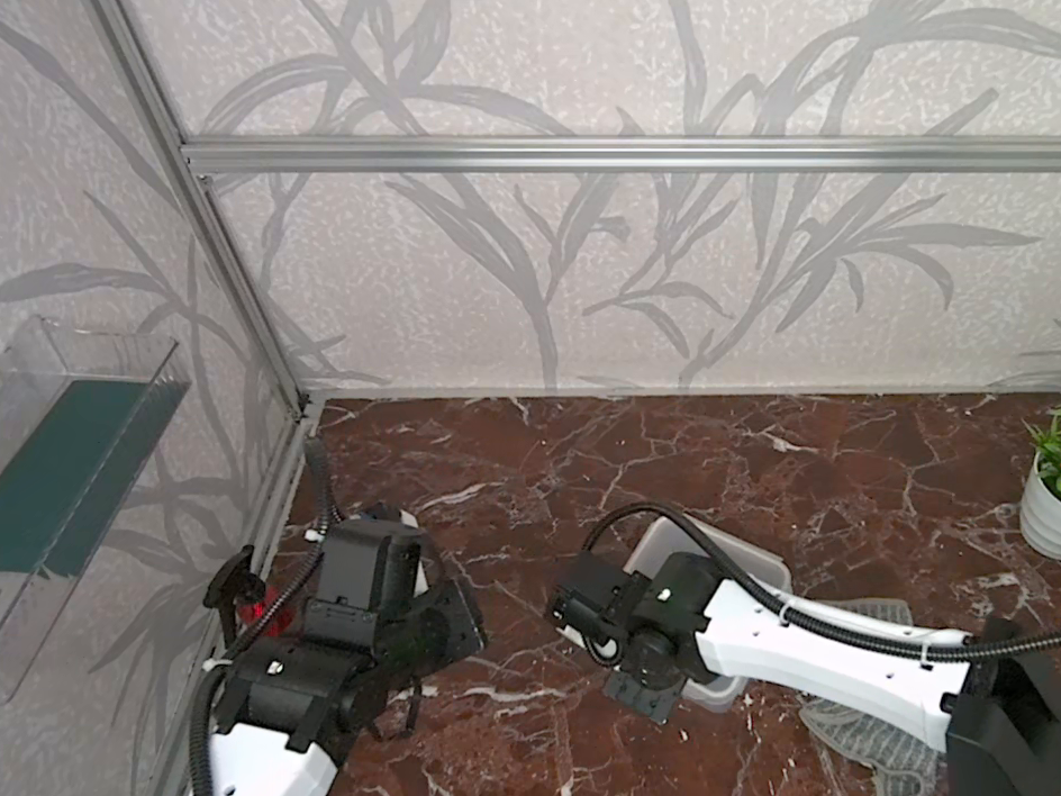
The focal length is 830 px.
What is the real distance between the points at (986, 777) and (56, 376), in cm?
86.4
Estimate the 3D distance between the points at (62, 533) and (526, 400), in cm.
66.9
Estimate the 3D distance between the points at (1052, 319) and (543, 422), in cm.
74.5
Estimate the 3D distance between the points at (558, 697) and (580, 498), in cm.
28.3
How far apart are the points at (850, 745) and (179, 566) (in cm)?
80.9
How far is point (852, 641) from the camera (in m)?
0.535
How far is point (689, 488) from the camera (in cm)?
112.6
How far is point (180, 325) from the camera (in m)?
0.994
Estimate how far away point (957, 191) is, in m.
1.028
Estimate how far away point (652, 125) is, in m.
0.961
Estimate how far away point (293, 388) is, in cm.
124.0
